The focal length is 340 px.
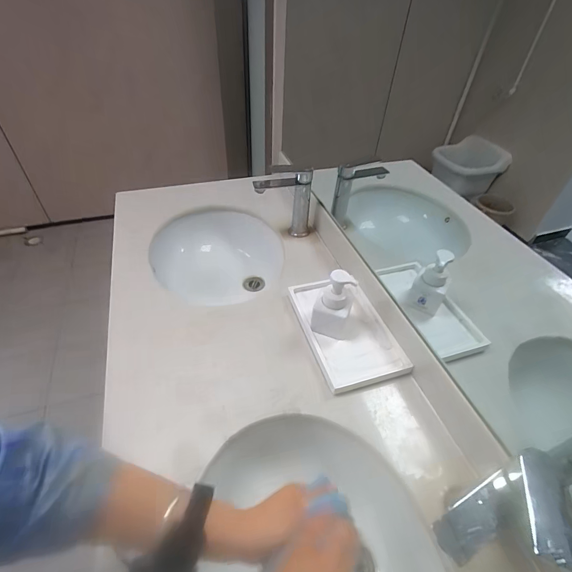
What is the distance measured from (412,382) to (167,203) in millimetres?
880

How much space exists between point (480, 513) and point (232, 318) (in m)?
0.516

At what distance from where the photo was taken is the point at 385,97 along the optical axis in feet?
6.160

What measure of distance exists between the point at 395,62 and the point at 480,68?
783mm

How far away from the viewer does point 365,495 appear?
52.2 cm

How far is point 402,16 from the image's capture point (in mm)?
1534

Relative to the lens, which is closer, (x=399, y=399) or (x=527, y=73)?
(x=399, y=399)

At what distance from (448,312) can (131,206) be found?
963 mm

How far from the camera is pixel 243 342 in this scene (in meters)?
0.677

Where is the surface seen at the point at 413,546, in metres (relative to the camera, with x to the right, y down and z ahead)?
(0.182, 0.371, 0.482)

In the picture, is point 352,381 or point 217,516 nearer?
point 217,516

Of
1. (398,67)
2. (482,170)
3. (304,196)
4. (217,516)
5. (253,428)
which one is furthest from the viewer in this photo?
(482,170)

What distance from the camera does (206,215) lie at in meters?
1.046

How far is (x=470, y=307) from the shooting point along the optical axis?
2.866ft

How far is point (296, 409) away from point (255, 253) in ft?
2.007

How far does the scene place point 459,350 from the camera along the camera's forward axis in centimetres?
66.1

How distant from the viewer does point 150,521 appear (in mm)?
321

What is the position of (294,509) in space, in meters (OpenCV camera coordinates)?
(0.008, 0.224, 0.338)

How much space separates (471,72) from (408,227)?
1.681m

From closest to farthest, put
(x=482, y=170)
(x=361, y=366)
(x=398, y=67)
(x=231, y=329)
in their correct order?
(x=361, y=366) → (x=231, y=329) → (x=398, y=67) → (x=482, y=170)

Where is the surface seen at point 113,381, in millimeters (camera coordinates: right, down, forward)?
(-310, 172, 606)

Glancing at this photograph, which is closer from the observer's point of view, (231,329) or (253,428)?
(253,428)

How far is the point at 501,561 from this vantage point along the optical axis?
440 mm
